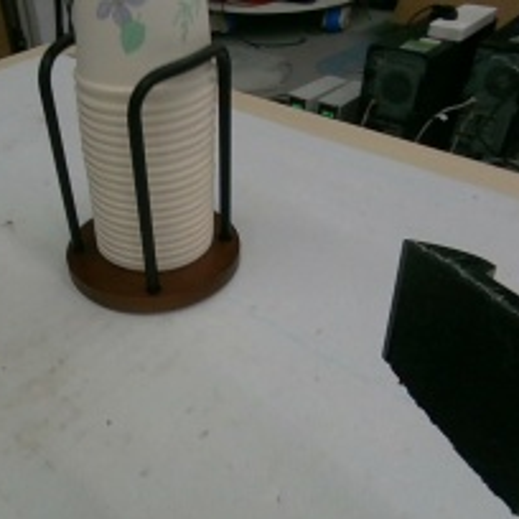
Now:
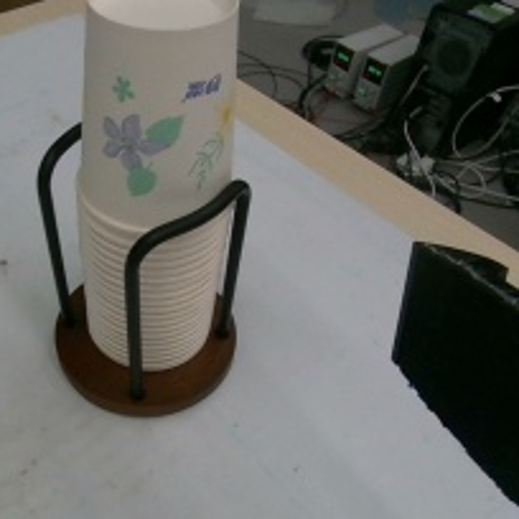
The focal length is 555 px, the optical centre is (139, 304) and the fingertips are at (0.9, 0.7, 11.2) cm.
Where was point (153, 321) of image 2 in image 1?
[160, 203]
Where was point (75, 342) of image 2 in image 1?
[86, 261]
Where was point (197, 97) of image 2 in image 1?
out of view
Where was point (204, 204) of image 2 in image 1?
[190, 54]
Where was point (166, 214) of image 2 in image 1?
[158, 69]
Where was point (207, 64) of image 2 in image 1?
out of view
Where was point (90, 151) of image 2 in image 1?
[85, 21]
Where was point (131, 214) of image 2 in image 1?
[126, 75]
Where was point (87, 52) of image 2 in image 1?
out of view
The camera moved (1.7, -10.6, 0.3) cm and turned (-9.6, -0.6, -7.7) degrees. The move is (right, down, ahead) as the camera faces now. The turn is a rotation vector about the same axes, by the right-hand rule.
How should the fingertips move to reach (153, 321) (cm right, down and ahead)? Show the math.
Match in image 1: (160, 203)
Lens distortion: small
Corrected for the turn = (160, 203) rotated by (9.6, 0.6, 7.7) degrees = (187, 108)
Disparity in y = 108 - 321 = -213 px
Pixels from centre = 108 - 304 = -196 px
Depth = (focal length · move down - pixels from centre · move ahead) / disparity = (555 · (-10.6) - (-196) · 0.3) / (-213) = (-5883 - (-58.8)) / (-213) = -5824.2 / (-213) = 27.3 cm
Right of the camera = (x - centre x) · depth / focal length = (153 - 139) · 27.3 / 555 = 0.7 cm
Down from the camera = (y - centre y) · depth / focal length = (321 - 304) · 27.3 / 555 = 0.8 cm
From the fingertips = (right, down, depth) - fingertips = (0.7, 0.8, 27.3) - (0.9, 0.7, 11.2) = (-0.2, 0.1, 16.1) cm
Would the fingertips close on that exact spot? no
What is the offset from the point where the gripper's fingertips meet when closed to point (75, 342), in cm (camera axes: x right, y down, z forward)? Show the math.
Match in image 1: (86, 261)
Lens distortion: small
Corrected for the turn = (86, 261) rotated by (9.6, 0.6, 7.7) degrees = (103, 159)
Disparity in y = 159 - 342 = -183 px
Pixels from centre = 159 - 304 = -145 px
Depth = (focal length · move down - pixels from centre · move ahead) / disparity = (555 · (-10.6) - (-145) · 0.3) / (-183) = (-5883 - (-43.5)) / (-183) = -5839.5 / (-183) = 31.9 cm
Right of the camera = (x - centre x) · depth / focal length = (75 - 139) · 31.9 / 555 = -3.7 cm
Down from the camera = (y - centre y) · depth / focal length = (342 - 304) · 31.9 / 555 = 2.2 cm
From the fingertips = (right, down, depth) - fingertips = (-3.7, 2.2, 31.9) - (0.9, 0.7, 11.2) = (-4.6, 1.5, 20.7) cm
Would the fingertips close on that exact spot? no
